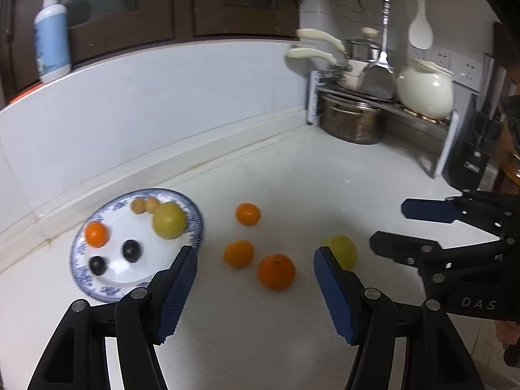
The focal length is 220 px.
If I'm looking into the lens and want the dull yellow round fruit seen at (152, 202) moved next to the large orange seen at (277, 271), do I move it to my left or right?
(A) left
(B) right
(A)
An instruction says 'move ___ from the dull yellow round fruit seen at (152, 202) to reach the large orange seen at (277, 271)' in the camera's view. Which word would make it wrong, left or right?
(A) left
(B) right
(A)
